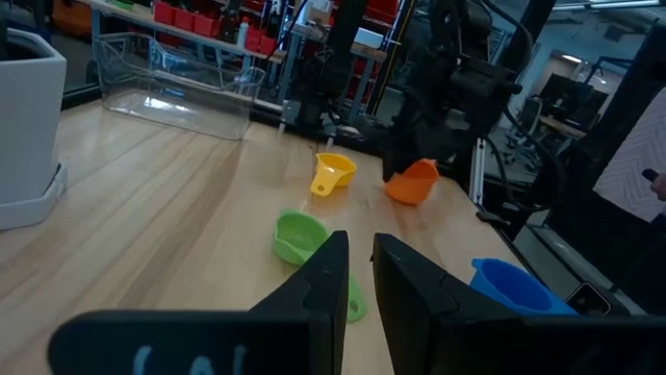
### Sweeping across the image from its left edge, which of the yellow cup at (334,175) or the blue cup at (514,291) would the gripper draw level with first?
the yellow cup

### To check whether a tray fits between them, you run a ruler from the yellow cup at (334,175) toward the blue cup at (514,291). Which way in the picture does it point, left or right?
right

